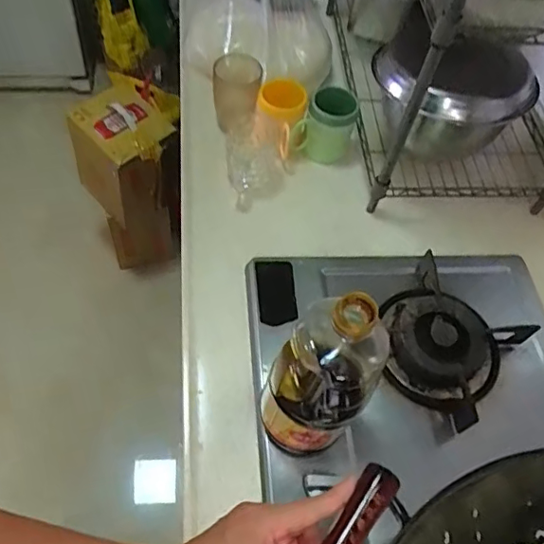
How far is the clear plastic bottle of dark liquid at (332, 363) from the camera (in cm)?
53.9
